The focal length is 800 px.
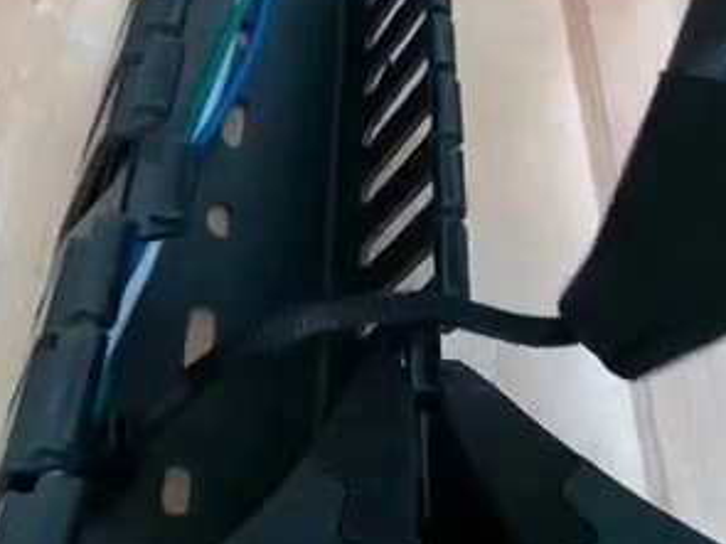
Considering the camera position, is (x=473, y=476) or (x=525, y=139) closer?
(x=473, y=476)

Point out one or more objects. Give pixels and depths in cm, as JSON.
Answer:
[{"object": "duct", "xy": [296, 178], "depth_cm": 13.7}]

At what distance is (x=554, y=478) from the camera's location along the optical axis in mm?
72

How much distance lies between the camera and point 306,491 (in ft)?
0.224

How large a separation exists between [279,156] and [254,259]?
21 mm

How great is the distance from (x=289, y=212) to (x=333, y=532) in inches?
3.07

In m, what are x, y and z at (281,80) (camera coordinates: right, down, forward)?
(-0.015, -0.035, 0.145)

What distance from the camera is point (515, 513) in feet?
0.219

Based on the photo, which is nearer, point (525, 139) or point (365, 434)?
point (365, 434)

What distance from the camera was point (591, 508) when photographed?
6.6cm

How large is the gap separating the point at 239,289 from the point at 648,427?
8.7cm

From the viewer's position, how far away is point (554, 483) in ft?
0.234

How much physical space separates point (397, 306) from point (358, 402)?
0.023 m

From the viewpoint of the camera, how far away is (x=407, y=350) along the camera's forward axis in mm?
102

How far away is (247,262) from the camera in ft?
0.411

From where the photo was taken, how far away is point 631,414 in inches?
6.17

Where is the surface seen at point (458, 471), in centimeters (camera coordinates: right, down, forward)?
(0.9, 2.0, 8.0)
